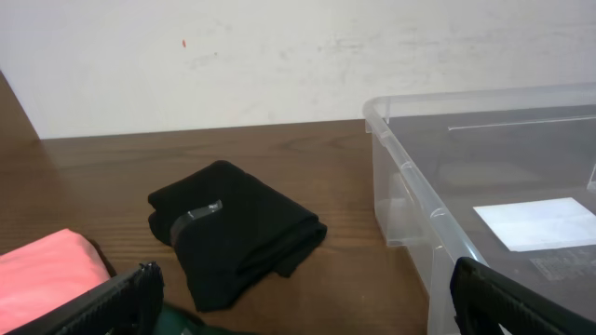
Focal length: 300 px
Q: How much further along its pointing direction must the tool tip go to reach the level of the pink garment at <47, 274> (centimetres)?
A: 13.3cm
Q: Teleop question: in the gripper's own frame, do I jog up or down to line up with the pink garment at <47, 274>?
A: down
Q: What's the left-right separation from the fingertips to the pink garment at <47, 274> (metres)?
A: 0.234m left
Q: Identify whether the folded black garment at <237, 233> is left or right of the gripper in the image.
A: left
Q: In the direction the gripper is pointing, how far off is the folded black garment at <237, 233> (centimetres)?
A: 15.5cm
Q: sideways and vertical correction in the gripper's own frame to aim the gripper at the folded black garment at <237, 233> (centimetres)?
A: 5.8cm left, 10.6cm down
